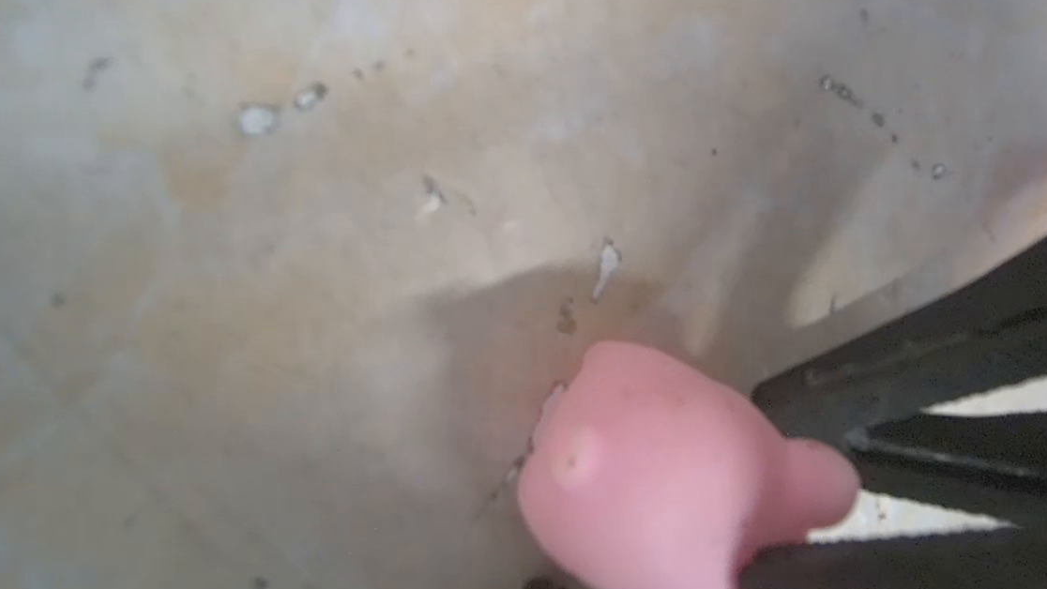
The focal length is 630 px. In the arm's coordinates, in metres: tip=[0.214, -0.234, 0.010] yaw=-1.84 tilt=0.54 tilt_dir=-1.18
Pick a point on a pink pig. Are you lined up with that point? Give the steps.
Pink pig: at (662, 480)
Going straight down, the gripper lands at: (564, 588)
Error right in the image ~ 0.003 m
Error up in the image ~ 0.026 m
Image right, in the arm's axes = (cos(yaw), sin(yaw)) = (cos(-1.84), sin(-1.84)) = (-0.266, -0.964)
Image up, in the arm's axes = (-sin(yaw), cos(yaw)) = (0.964, -0.266)
Move = error right * image right + error up * image up = 0.003 * (-0.266, -0.964) + 0.026 * (0.964, -0.266) = (0.024, -0.010) m
Target = tip + move = (0.214, -0.234) + (0.024, -0.010) = (0.238, -0.244) m
Distance to move = sqrt(0.024**2 + (-0.010)**2) = 0.026 m
Lined up (within 0.02 m)? 0.026 >= 0.02, so no
